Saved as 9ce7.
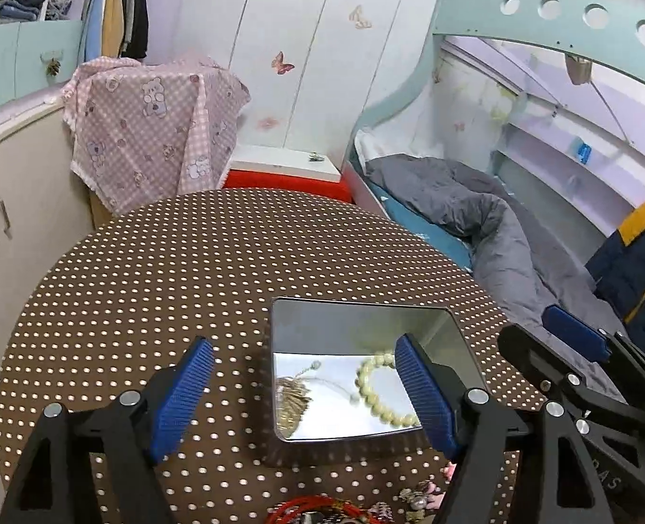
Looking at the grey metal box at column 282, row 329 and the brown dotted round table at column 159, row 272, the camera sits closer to the grey metal box.
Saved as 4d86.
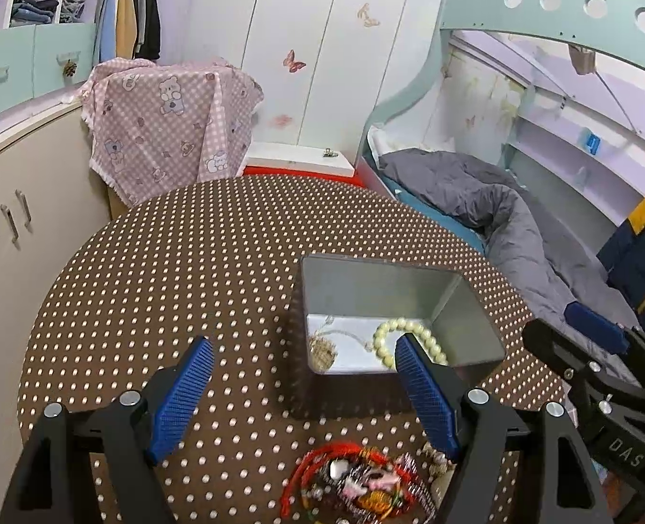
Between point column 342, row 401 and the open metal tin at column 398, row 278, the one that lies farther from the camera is the open metal tin at column 398, row 278.
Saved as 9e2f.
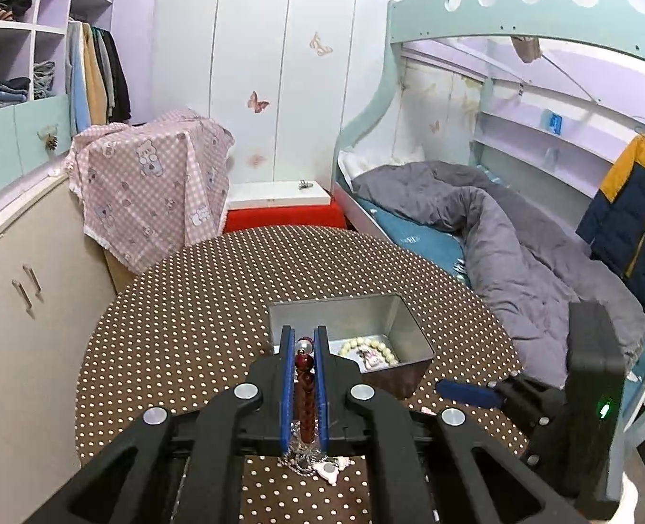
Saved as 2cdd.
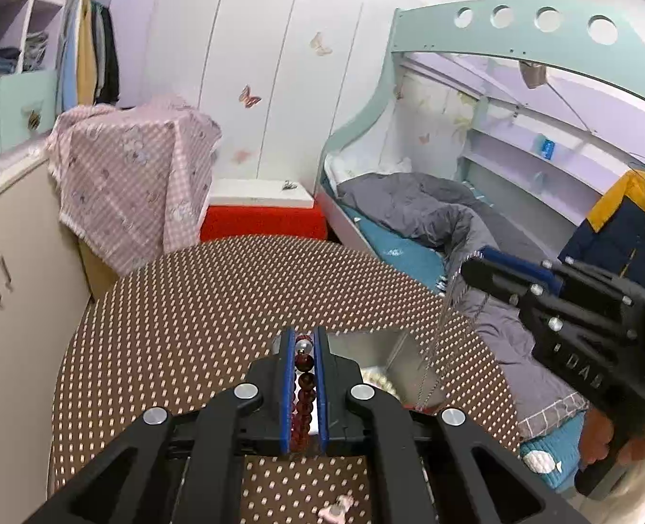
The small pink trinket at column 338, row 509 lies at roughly 6.9 inches from the camera.
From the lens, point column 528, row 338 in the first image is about 4.3 inches away.
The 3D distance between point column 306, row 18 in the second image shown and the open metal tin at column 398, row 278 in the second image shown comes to 61.2 inches.
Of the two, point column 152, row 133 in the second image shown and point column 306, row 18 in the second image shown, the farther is point column 306, row 18 in the second image shown.
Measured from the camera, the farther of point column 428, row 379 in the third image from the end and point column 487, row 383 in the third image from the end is point column 487, row 383 in the third image from the end.
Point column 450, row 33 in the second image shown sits 47.1 inches from the camera.
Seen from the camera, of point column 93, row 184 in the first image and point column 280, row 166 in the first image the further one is point column 280, row 166 in the first image.
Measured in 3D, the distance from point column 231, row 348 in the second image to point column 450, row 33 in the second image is 74.2 inches.
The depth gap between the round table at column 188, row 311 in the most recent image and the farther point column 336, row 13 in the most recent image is 34.3 inches.
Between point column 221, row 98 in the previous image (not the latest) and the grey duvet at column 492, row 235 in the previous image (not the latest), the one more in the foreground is the grey duvet at column 492, row 235 in the previous image (not the latest).
